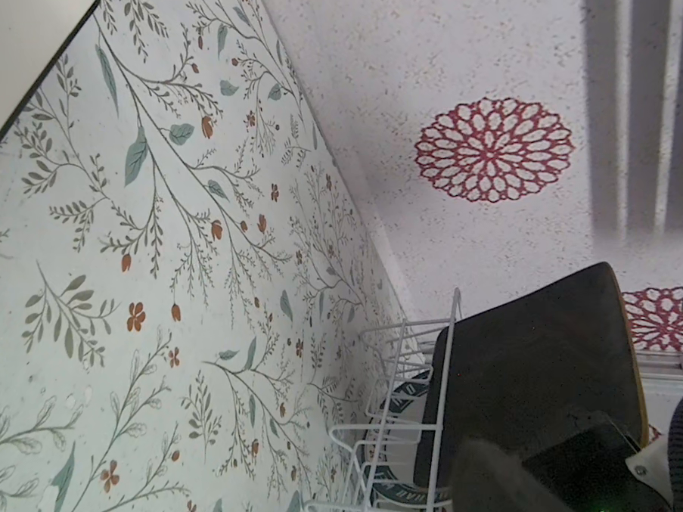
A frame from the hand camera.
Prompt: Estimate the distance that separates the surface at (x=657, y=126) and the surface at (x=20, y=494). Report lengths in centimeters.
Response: The distance of the surface at (x=657, y=126) from the surface at (x=20, y=494) is about 65.4 centimeters.

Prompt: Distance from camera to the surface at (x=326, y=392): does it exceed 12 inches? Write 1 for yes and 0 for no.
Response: 1

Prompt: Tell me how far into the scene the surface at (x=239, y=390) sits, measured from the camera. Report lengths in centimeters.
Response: The surface at (x=239, y=390) has a depth from the camera of 40.0 centimeters.

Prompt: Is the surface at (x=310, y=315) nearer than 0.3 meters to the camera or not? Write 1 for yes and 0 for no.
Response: 0

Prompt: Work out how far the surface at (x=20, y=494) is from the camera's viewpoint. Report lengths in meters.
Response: The surface at (x=20, y=494) sits 0.217 meters from the camera.

